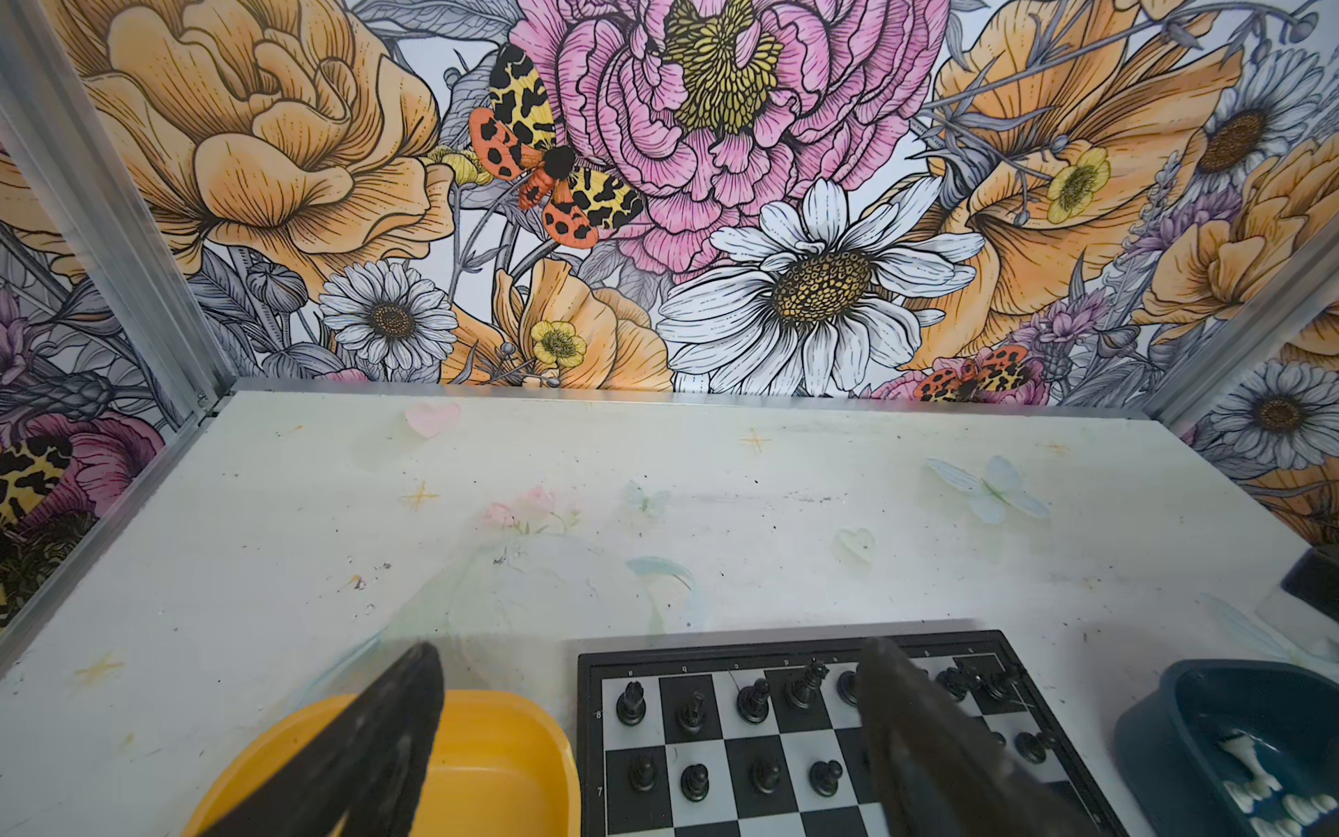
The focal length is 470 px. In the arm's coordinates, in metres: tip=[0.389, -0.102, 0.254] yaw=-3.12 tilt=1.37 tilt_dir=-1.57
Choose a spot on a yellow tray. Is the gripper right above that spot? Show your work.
Yellow tray: at (499, 786)
Going straight down, the gripper lands: below the picture
Error right in the picture ≈ -0.055 m
Error up in the picture ≈ 0.040 m
Picture right, in the arm's axes = (cos(yaw), sin(yaw)) = (cos(-3.12), sin(-3.12)) = (-1.000, -0.022)
Picture up, in the arm's axes = (-sin(yaw), cos(yaw)) = (0.022, -1.000)
Move = error right × picture right + error up × picture up = -0.055 × (-1.000, -0.022) + 0.040 × (0.022, -1.000) = (0.056, -0.039) m
Goal = tip + move = (0.389, -0.102) + (0.056, -0.039) = (0.445, -0.141) m
Length of the move = √(0.056² + (-0.039)²) = 0.068 m
Lined up (within 0.02 m)? 0.068 ≥ 0.02, so no
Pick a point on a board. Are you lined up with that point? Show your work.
Board: at (797, 736)
Going straight down, the gripper lands: below the picture
Error right in the picture ≈ 0.119 m
Error up in the picture ≈ 0.064 m
Picture right, in the arm's axes = (cos(yaw), sin(yaw)) = (cos(-3.12), sin(-3.12)) = (-1.000, -0.022)
Picture up, in the arm's axes = (-sin(yaw), cos(yaw)) = (0.022, -1.000)
Move = error right × picture right + error up × picture up = 0.119 × (-1.000, -0.022) + 0.064 × (0.022, -1.000) = (-0.118, -0.067) m
Goal = tip + move = (0.389, -0.102) + (-0.118, -0.067) = (0.271, -0.169) m
Length of the move = √((-0.118)² + (-0.067)²) = 0.136 m
Lined up (within 0.02 m)? 0.136 ≥ 0.02, so no
